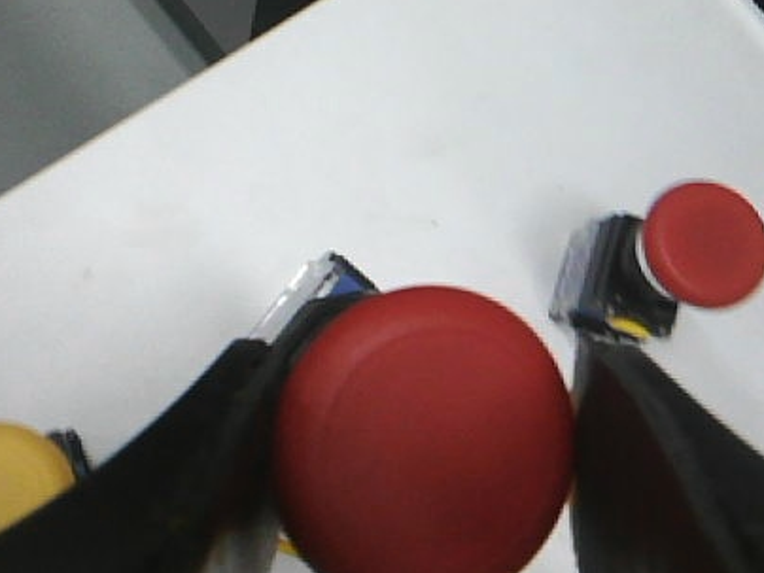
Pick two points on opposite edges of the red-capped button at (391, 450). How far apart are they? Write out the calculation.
Real span: about 3.7 cm
Edges: (275, 450), (572, 450)
Span in pixels = 572 - 275 = 297 px
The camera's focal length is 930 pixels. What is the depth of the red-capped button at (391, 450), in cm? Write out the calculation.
Depth = focal length * real span / span in pixels = 930 * 3.7 / 297 = 11.6 cm
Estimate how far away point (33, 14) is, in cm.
104.6
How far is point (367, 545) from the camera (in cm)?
10.6
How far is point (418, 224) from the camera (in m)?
0.314
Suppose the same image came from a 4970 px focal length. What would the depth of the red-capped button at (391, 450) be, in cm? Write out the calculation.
Depth = focal length * real span / span in pixels = 4970 * 3.7 / 297 = 61.9 cm
